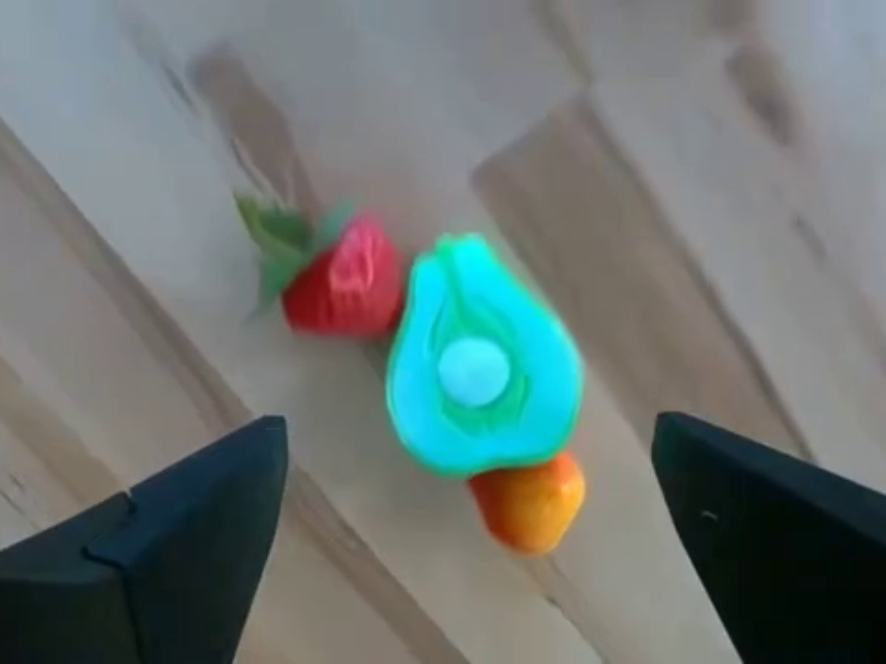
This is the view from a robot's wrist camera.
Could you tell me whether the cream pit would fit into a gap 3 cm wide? yes
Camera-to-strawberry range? 13.6 cm
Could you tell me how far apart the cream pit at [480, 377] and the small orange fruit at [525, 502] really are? 3.5 cm
